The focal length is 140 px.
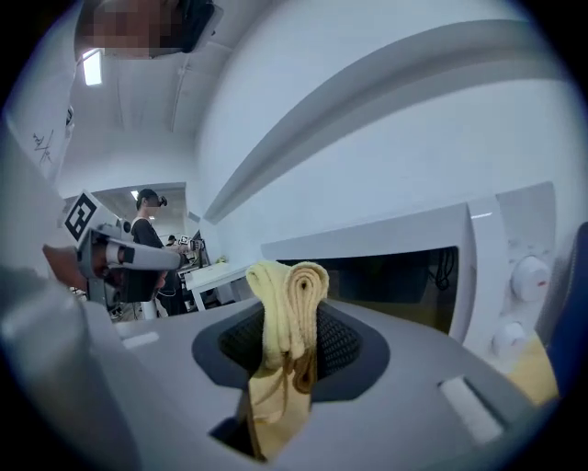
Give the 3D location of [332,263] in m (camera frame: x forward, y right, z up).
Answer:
(0.184, 0.052, -0.044)

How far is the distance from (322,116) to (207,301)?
2.788 m

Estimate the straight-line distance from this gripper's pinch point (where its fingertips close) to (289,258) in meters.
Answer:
0.134

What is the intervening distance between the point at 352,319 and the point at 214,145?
169.1 centimetres

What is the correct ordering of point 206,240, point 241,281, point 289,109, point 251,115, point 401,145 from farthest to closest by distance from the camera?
point 206,240, point 241,281, point 251,115, point 289,109, point 401,145

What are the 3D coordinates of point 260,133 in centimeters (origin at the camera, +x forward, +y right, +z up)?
(64.2, -18.0, 52.1)

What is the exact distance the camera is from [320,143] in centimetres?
60.9

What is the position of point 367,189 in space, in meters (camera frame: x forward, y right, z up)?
(0.505, 0.290, 0.166)

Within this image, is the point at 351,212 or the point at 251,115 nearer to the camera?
the point at 351,212

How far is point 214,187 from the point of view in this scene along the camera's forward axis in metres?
1.305

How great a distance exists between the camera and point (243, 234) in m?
1.345

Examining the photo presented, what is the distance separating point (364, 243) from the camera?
147 millimetres

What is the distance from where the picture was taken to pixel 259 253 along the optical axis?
117.2 cm

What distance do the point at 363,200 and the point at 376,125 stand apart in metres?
0.308

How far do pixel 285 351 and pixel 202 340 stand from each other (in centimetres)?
6.2

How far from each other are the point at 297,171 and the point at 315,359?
0.785 m

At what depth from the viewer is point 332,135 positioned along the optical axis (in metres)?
0.557

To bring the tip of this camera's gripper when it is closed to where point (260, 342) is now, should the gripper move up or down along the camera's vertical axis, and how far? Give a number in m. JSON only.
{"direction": "down", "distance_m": 0.035}

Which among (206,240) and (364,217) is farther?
(206,240)

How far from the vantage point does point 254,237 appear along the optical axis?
1.179 m

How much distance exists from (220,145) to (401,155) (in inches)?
53.01

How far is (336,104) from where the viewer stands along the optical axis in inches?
18.91

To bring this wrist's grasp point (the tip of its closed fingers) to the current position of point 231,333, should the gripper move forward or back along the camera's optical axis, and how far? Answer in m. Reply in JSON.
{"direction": "back", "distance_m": 0.044}

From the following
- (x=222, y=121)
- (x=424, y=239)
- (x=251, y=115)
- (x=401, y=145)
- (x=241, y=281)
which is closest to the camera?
(x=424, y=239)

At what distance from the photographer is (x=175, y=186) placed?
1.896 m

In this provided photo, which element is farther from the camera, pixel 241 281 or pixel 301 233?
pixel 241 281

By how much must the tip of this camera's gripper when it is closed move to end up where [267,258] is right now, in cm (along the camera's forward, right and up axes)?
(18.4, -4.9, -0.3)
